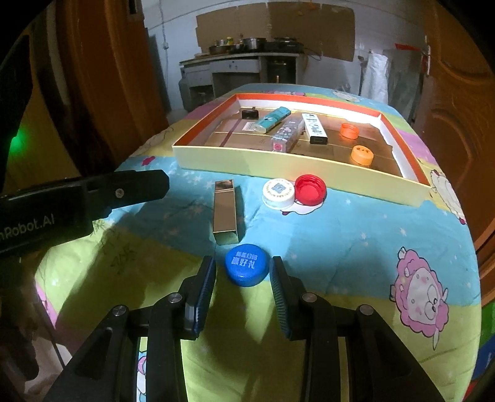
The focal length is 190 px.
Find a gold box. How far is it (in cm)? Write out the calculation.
Location: (225, 212)
Edges: (213, 213), (235, 211)
Size in pixels = sqrt((235 - 213)**2 + (213 - 211)**2) = 22 px
Actual size ~ 1.8 cm
Depth = focal length * actual size / size in pixels = 190 * 1.8 / 22 = 15.5 cm
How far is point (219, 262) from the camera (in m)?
0.141
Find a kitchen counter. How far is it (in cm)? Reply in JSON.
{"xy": [244, 61], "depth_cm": 129.7}
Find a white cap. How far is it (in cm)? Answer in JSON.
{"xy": [277, 193], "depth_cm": 16.7}
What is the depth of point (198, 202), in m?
0.185
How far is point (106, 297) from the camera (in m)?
0.121
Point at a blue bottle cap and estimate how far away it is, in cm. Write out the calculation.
Location: (246, 265)
Edges: (245, 287), (248, 243)
Size in pixels = sqrt((248 - 245)**2 + (287 - 243)**2) = 44 px
Actual size ~ 3.0 cm
Depth = focal length * actual size / size in pixels = 190 * 3.0 / 44 = 13.0 cm
